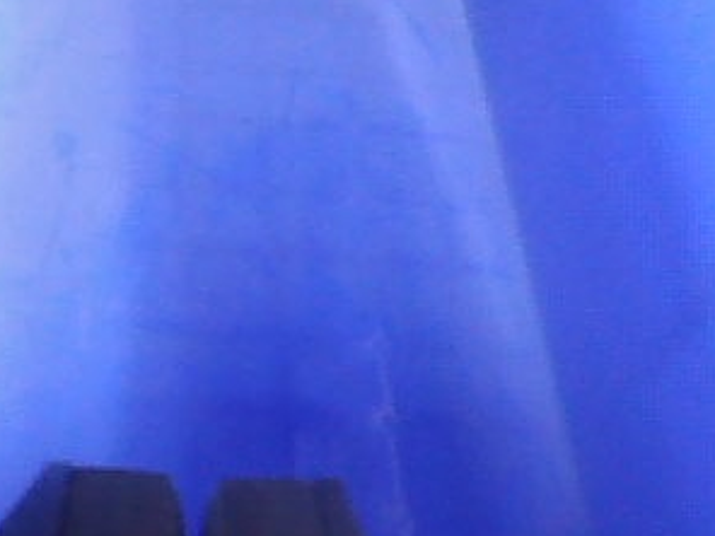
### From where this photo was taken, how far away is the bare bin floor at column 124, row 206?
The depth is 39.9 cm.

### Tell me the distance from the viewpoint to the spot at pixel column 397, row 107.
I'd estimate 46.0 cm.

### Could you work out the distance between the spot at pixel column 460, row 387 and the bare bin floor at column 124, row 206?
~12.6 cm

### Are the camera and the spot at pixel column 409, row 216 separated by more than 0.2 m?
yep

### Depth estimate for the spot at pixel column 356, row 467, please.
Around 36.4 cm.

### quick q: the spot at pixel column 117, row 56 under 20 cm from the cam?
nope

